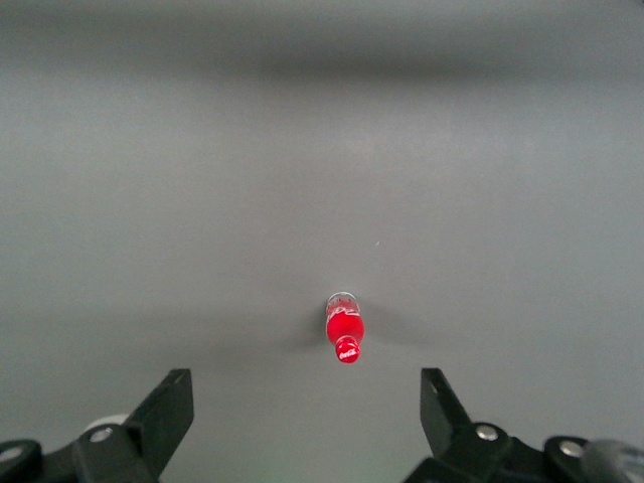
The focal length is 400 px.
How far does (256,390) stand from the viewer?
0.663m

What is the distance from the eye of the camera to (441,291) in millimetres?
639

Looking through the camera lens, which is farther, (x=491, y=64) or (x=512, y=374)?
(x=512, y=374)

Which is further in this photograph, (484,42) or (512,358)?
(512,358)

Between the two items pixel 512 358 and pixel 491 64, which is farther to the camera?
pixel 512 358

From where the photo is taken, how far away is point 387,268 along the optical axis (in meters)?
0.634

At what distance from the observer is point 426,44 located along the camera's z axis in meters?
0.588

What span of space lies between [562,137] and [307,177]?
0.389 metres

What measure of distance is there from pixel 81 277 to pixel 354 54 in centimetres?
54.5

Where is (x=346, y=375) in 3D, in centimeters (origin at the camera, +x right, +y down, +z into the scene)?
(3.0, 22.7, 65.8)

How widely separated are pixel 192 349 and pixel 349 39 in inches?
21.24

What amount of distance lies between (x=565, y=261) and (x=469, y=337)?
19.1 centimetres

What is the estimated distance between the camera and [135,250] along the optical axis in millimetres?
628

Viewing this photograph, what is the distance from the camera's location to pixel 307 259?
0.631 meters

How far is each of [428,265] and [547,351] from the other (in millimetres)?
248

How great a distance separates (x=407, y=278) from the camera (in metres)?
0.636

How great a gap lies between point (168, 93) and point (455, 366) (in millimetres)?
625

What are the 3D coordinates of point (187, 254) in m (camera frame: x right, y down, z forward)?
(-0.221, 0.024, 0.628)

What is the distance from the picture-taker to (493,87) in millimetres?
595

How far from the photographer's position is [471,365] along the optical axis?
2.163 ft

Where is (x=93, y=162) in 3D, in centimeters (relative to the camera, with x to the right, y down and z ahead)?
(-35.7, -11.5, 61.0)
